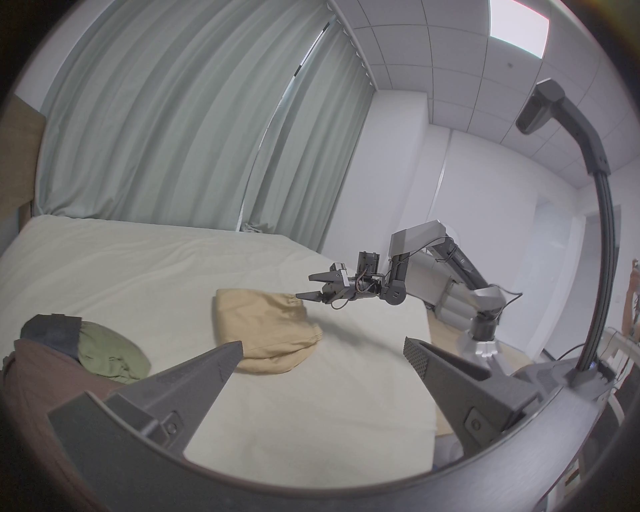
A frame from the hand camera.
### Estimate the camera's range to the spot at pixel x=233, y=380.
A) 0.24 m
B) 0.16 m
A

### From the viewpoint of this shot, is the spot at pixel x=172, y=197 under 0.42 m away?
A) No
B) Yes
A

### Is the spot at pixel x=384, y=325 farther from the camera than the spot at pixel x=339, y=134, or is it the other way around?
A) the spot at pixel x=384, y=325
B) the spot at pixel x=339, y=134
B

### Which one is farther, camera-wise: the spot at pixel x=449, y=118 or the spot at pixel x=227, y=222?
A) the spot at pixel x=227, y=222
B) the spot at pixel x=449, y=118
B

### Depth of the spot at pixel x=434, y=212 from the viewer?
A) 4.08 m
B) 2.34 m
B

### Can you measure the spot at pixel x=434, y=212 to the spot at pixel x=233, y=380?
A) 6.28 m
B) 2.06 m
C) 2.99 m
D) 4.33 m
C

